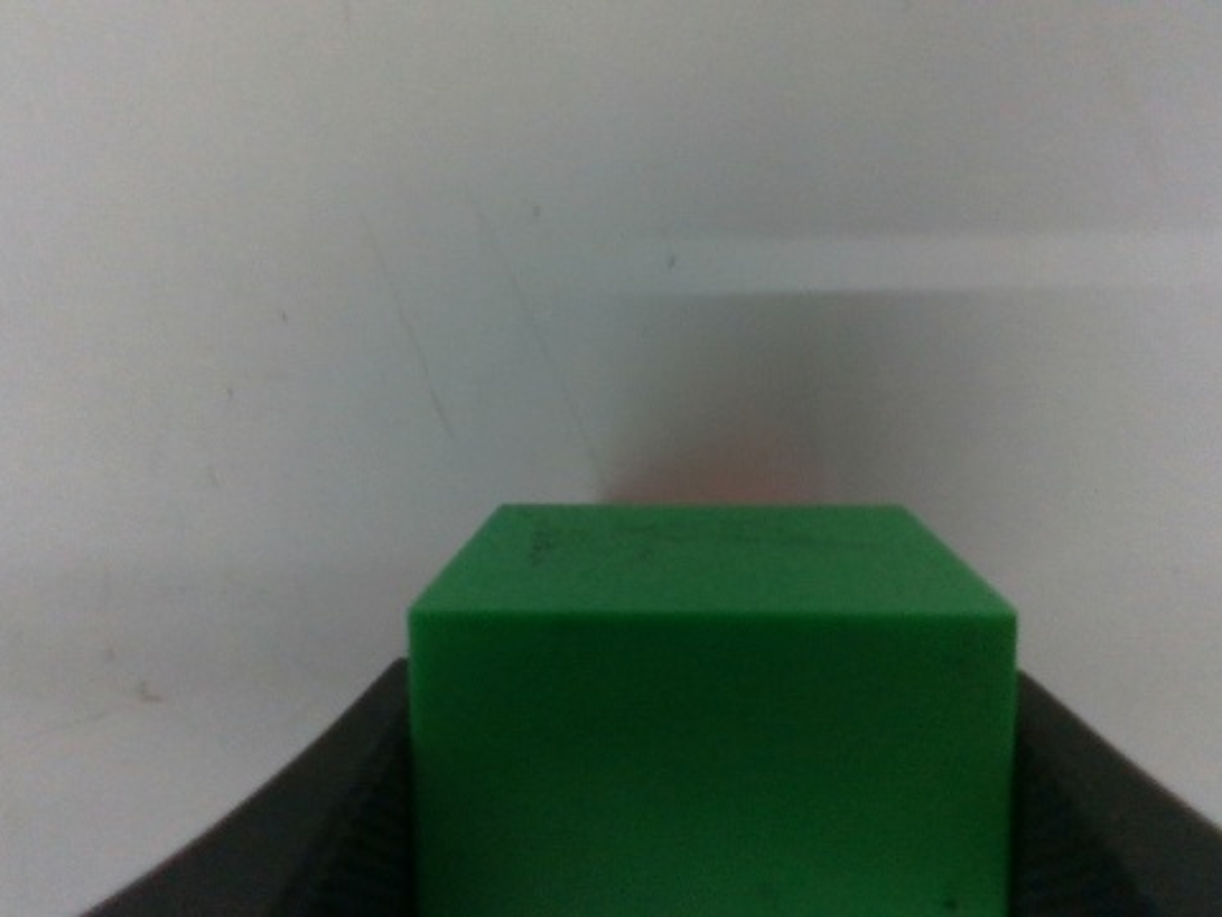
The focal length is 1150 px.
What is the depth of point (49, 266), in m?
0.238
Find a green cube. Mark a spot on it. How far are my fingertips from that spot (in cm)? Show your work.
Where the fingertips would meet: at (688, 774), depth ≈ 11.9 cm
Green cube: at (711, 676), depth ≈ 9.7 cm
Ahead = object depth − fingertip depth = 9.7 − 11.9 = -2.2 cm
Right of the fingertips ≈ 0.1 cm
Down from the fingertips ≈ -1.4 cm
Straight-line distance = √(ahead² + right² + down²) = √((-2.2)² + 0.1² + (-1.4)²) = 2.6 cm
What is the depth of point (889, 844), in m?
0.098
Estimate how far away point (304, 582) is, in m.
0.239
